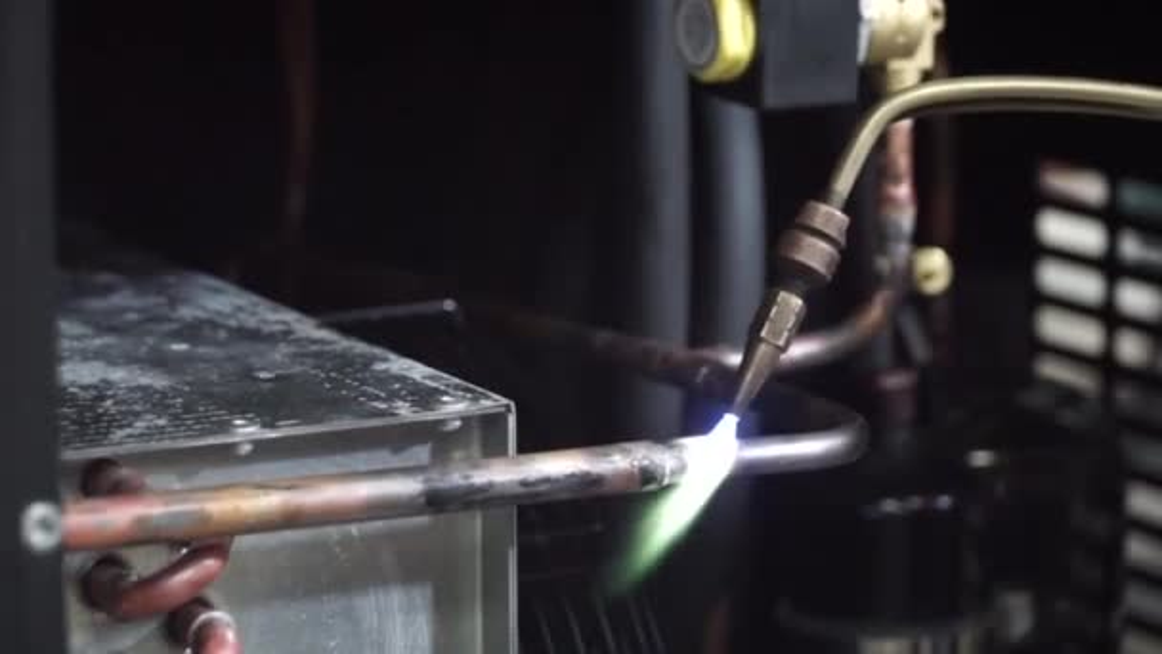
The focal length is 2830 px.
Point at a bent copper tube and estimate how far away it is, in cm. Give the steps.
Pixel: (436, 486)
Opposite edges: (64, 526), (860, 440)
Size in pixels = sqrt((860 - 64)^2 + (526 - 440)^2) = 801 px
Real size: about 25.9 cm
Distance from the camera = focal length * real size / size in pixels = 2830 * 25.9 / 801 = 91.5 cm
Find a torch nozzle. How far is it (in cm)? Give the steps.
Pixel: (767, 345)
Opposite edges: (734, 414), (790, 293)
Size in pixels = sqrt((790 - 734)^2 + (414 - 293)^2) = 133 px
Real size: about 4.7 cm
Distance from the camera = focal length * real size / size in pixels = 2830 * 4.7 / 133 = 100.0 cm
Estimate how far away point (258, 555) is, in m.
0.97
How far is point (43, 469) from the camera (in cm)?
82.8
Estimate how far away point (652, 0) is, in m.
1.17
